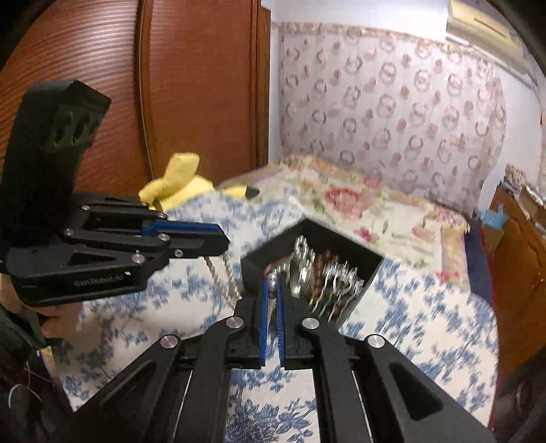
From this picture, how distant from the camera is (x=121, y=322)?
0.204 m

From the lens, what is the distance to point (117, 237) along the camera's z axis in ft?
0.306

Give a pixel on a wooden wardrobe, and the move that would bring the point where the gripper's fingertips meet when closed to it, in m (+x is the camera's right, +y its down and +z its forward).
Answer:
(171, 85), offset (-0.434, -0.658, 0.537)

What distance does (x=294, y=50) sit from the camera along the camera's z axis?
5.084 feet

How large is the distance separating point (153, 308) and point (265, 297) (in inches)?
8.35

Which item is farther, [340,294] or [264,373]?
[340,294]

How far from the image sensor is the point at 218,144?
1.054 m

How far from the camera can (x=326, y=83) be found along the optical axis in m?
1.610

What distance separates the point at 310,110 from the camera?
6.098ft

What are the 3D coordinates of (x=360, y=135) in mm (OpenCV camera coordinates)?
(838, -895, 1722)

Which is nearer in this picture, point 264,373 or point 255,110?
point 264,373

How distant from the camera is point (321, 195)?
1.079m

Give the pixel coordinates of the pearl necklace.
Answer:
(271,283)

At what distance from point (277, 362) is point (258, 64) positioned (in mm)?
1416

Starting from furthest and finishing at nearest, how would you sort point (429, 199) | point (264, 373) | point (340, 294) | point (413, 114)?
point (429, 199) > point (413, 114) > point (340, 294) > point (264, 373)

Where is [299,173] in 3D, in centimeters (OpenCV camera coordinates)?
(16.4, -34.4, 124.0)

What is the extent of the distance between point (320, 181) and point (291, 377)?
1175 mm

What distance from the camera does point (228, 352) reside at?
0.220 ft

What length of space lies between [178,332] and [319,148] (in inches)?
84.85
